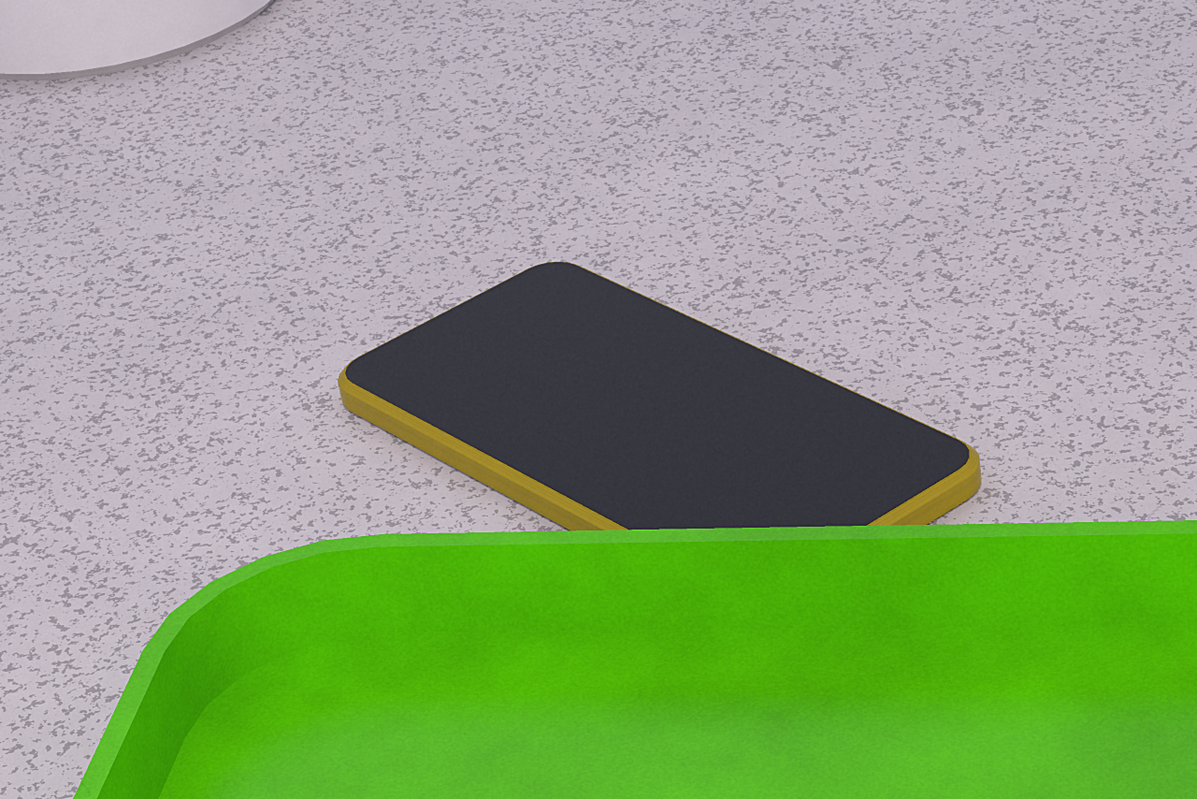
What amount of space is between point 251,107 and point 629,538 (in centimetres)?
28.9

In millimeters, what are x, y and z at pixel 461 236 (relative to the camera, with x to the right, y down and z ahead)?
(-34, -40, 865)

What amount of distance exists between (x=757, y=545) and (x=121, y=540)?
6.09 inches

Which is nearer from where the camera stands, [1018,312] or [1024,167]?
[1018,312]

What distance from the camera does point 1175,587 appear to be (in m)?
0.68

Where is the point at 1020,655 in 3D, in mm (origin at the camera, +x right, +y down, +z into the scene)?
(82, 49, 679)

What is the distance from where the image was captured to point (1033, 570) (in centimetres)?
68.1

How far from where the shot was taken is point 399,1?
99.2 cm

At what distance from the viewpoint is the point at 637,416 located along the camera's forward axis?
0.76m

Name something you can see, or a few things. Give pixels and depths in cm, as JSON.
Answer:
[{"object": "phone", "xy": [647, 416], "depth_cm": 76.4}]

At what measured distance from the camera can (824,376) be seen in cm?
78.5

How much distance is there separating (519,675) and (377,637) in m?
0.04

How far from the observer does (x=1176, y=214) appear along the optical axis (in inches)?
32.57

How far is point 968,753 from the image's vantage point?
0.66 meters

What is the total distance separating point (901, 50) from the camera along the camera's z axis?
923 mm

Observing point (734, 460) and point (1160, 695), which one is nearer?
point (1160, 695)

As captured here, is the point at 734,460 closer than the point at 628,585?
No

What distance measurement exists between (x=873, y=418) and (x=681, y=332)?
2.42 inches
